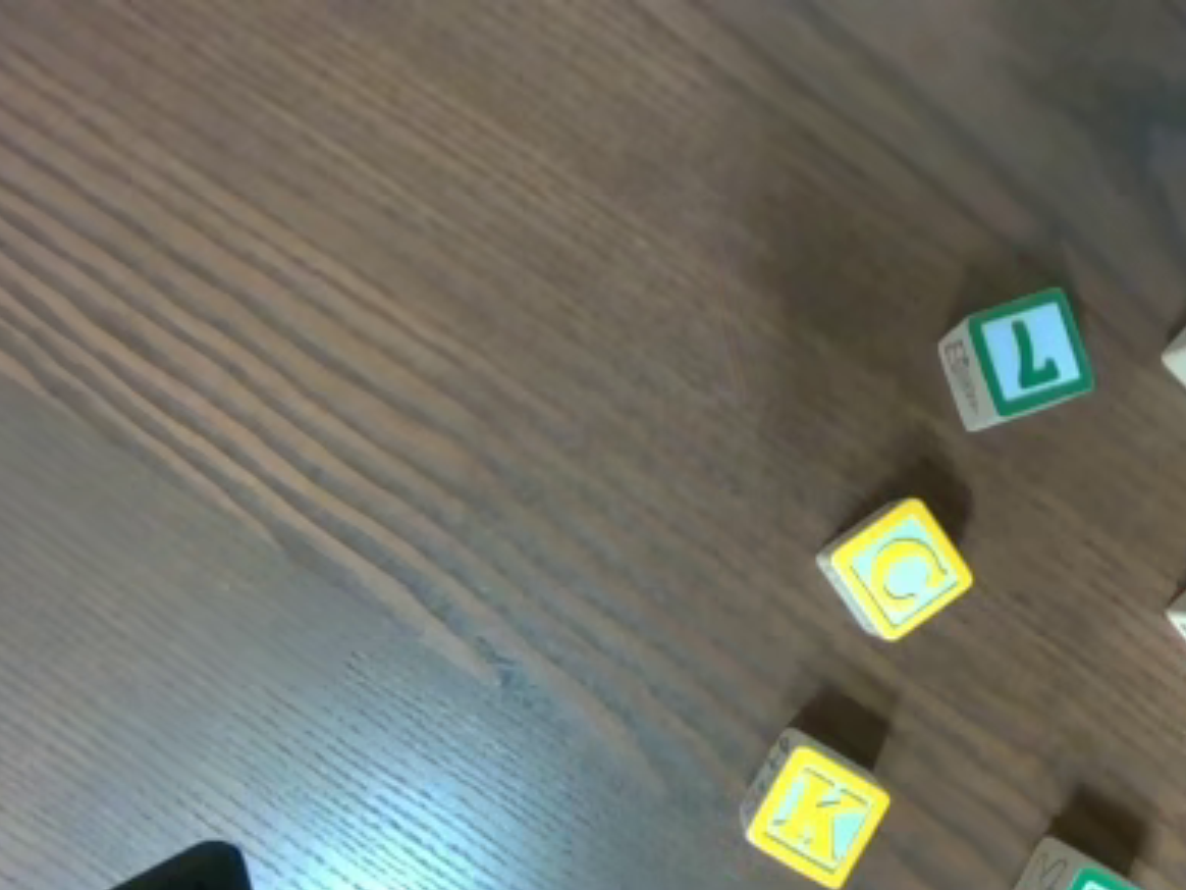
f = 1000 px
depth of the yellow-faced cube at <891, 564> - 27.3cm.
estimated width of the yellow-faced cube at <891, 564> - 3.3cm.
